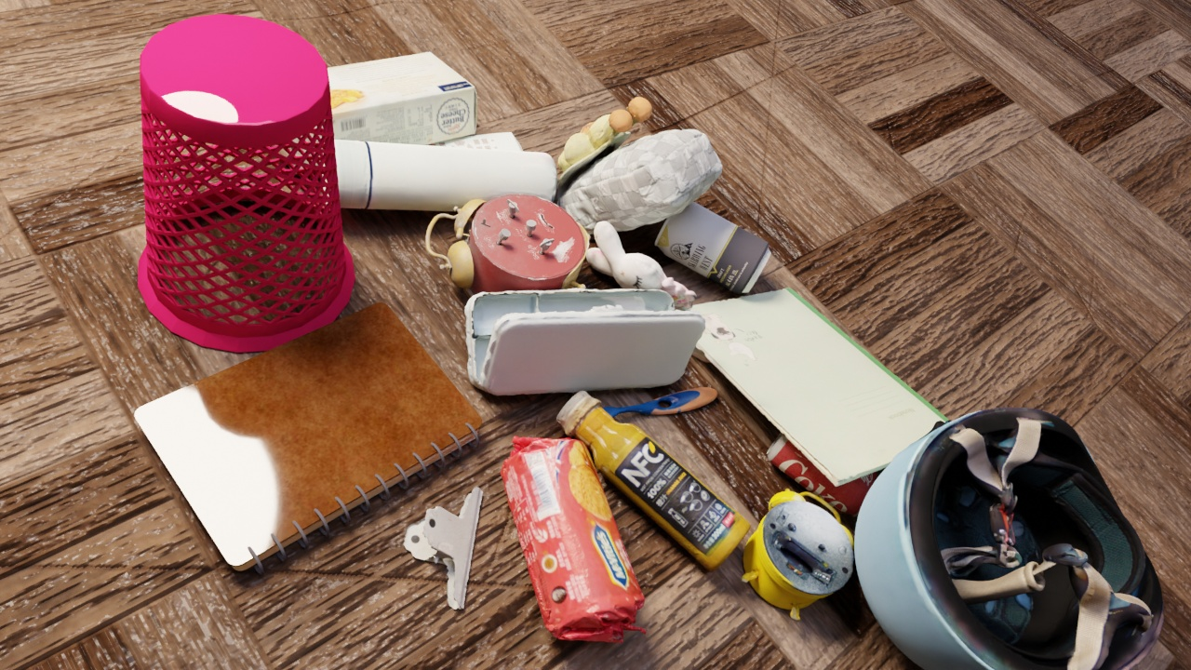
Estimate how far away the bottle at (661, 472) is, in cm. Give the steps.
Edge pixels: (566, 403), (732, 549)
True span ≈ 19.1 cm
Span in the image = √((732 - 566)² + (549 - 403)²) = 221 px
Focal length ≈ 850 px
Depth = focal length · true span / span in the image = 850 · 19.1 / 221 = 73.5 cm
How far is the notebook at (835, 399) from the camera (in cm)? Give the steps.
Edge pixels: (702, 302), (878, 470)
True span ≈ 23.8 cm
Span in the image = √((878 - 702)² + (470 - 302)²) = 243 px
Depth = focal length · true span / span in the image = 850 · 23.8 / 243 = 83.3 cm
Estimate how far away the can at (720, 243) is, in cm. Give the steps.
Edge pixels: (665, 220), (761, 273)
True span ≈ 11.8 cm
Span in the image = √((761 - 665)² + (273 - 220)²) = 110 px
Depth = focal length · true span / span in the image = 850 · 11.8 / 110 = 91.2 cm
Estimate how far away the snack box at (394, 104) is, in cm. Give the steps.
Edge pixels: (330, 104), (475, 91)
True span ≈ 15.3 cm
Span in the image = √((475 - 330)² + (104 - 91)²) = 146 px
Depth = focal length · true span / span in the image = 850 · 15.3 / 146 = 89.1 cm
